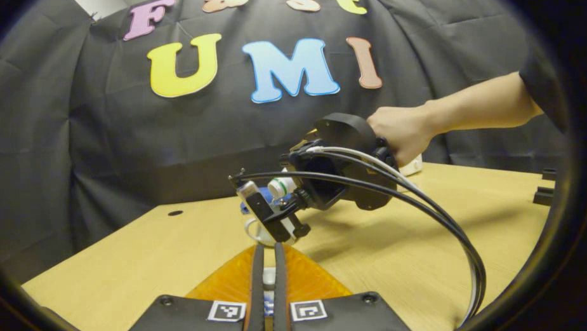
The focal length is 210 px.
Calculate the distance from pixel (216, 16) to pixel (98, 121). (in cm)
82.2 cm
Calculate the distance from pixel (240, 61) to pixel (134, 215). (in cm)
92.1 cm
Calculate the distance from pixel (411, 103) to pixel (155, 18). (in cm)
145.5 cm
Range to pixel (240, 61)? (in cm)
71.9 cm
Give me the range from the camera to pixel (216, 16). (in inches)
26.7 in
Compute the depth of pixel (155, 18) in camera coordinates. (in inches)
24.0 in
